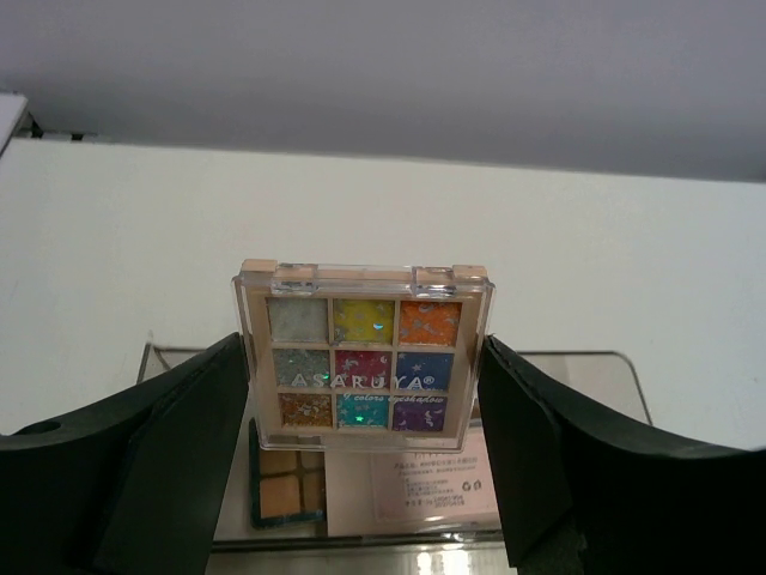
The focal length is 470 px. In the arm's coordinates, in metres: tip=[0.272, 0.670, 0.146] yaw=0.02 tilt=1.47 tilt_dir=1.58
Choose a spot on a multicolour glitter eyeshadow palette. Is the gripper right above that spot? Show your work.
Multicolour glitter eyeshadow palette: pixel (363, 353)
Where the gripper would land: (363, 346)
Error right in the image ≈ -0.001 m
Error up in the image ≈ -0.008 m
Image right, in the arm's axes = (cos(yaw), sin(yaw)) = (cos(0.02), sin(0.02)) = (1.000, 0.020)
Image up, in the arm's axes = (-sin(yaw), cos(yaw)) = (-0.020, 1.000)
Move = error right × image right + error up × image up = -0.001 × (1.000, 0.020) + (-0.008) × (-0.020, 1.000) = (-0.001, -0.008) m
Goal = tip + move = (0.272, 0.670) + (-0.001, -0.008) = (0.271, 0.662) m
Distance to move = √((-0.001)² + (-0.008)²) = 0.008 m
Lined up (within 0.02 m)? 0.008 < 0.02, so yes
